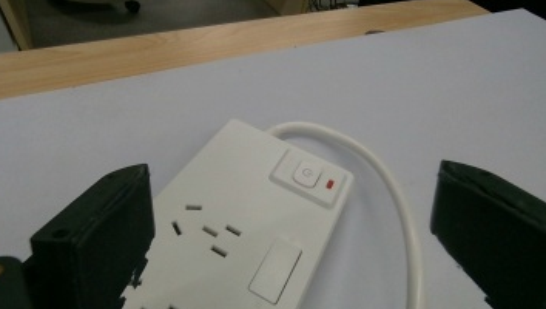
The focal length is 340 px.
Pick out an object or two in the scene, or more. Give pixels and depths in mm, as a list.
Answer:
- power strip (239, 237): 158 mm

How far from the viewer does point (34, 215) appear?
0.571 ft

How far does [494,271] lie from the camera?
7.6 cm

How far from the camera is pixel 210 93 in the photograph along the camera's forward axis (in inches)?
10.53

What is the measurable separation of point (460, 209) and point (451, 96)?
26.9cm

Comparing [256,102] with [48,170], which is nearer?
[48,170]

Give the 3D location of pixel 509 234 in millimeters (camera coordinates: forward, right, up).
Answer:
(72, 49, -17)

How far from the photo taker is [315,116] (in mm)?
267

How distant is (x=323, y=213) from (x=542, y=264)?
113mm

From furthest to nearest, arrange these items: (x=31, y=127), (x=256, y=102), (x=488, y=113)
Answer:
(x=488, y=113) → (x=256, y=102) → (x=31, y=127)

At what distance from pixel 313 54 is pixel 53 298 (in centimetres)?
30.9

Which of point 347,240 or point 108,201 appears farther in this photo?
point 347,240

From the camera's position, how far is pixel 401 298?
0.177m

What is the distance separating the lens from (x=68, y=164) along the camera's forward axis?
7.87 inches

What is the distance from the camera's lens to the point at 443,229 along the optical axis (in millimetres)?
91

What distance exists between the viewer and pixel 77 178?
0.194 metres

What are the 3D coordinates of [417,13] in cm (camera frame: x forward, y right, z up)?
(49.0, 20.6, 20.2)

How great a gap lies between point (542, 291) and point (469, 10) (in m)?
0.580
